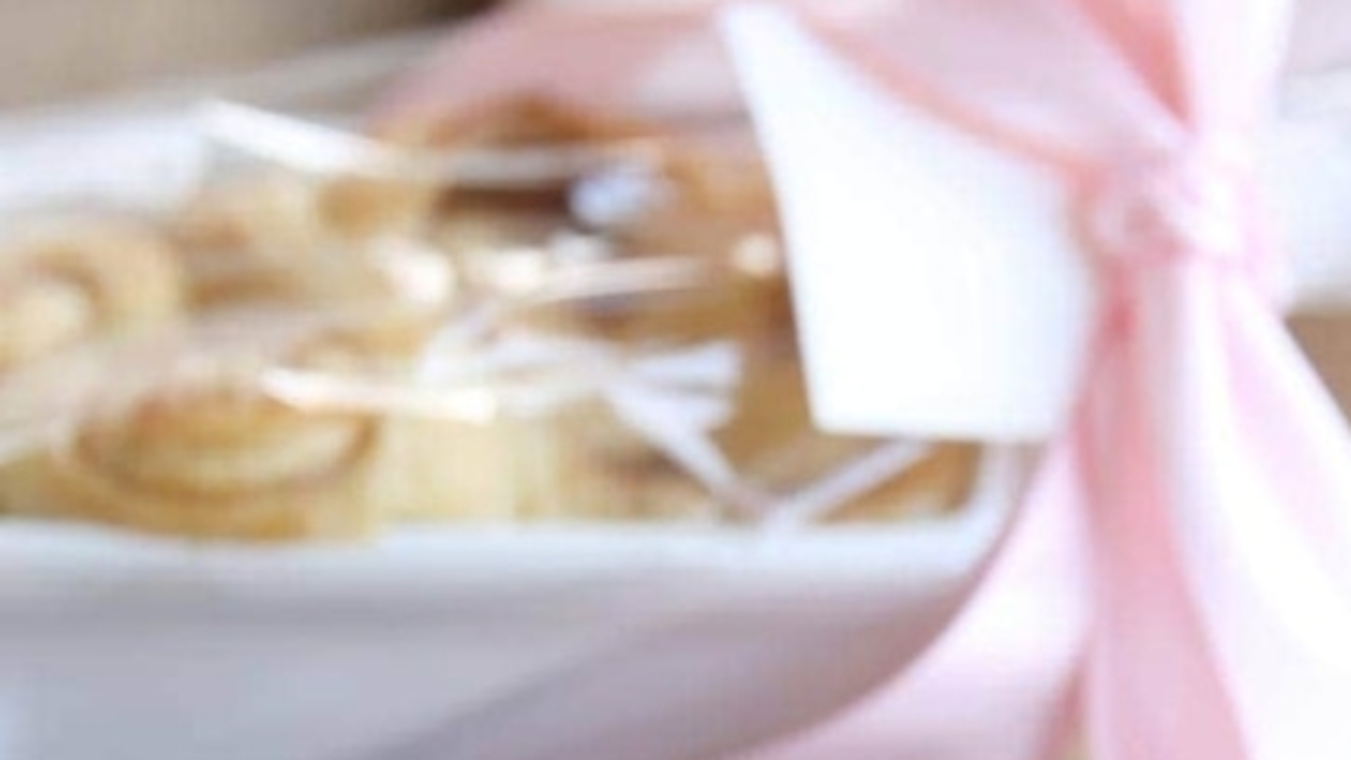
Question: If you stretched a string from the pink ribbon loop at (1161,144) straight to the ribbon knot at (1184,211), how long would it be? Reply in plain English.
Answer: The 3D distance between the pink ribbon loop at (1161,144) and the ribbon knot at (1184,211) comes to 0.010 m.

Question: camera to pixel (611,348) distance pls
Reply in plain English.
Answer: From the lens, pixel (611,348) is about 0.622 m away.

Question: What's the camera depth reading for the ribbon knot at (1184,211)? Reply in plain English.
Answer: The depth of the ribbon knot at (1184,211) is 0.601 m.

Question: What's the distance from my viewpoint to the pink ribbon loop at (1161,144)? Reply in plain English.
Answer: The range from the camera to the pink ribbon loop at (1161,144) is 0.605 m.

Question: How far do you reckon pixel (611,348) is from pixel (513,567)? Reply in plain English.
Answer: A straight line from pixel (611,348) to pixel (513,567) would be 0.048 m long.

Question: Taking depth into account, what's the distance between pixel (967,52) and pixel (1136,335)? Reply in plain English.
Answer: The straight-line distance between pixel (967,52) and pixel (1136,335) is 0.045 m.

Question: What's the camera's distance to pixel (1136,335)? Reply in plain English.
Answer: Relative to the camera, pixel (1136,335) sits at a depth of 0.606 m.

